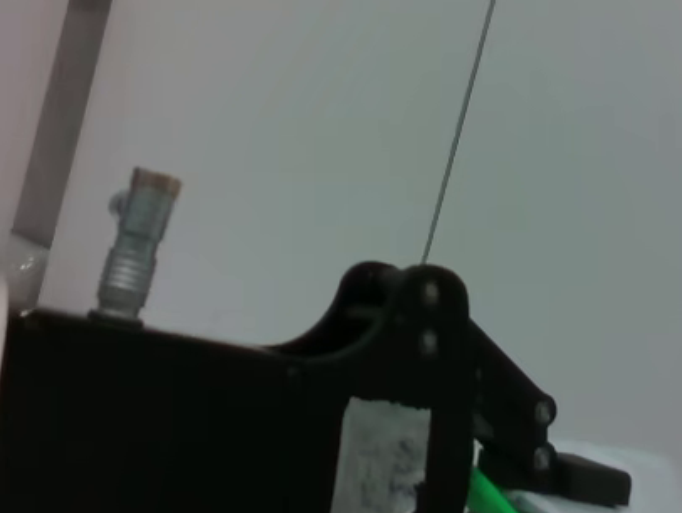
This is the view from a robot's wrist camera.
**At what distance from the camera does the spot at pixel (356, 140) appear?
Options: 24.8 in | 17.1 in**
24.8 in

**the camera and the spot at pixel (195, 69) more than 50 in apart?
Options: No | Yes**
No

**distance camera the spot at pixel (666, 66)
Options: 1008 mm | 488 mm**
488 mm

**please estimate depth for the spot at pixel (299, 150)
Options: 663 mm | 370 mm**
663 mm

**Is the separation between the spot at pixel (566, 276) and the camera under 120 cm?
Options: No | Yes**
Yes

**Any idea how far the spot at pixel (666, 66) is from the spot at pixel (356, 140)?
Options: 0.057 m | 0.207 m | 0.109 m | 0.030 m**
0.207 m

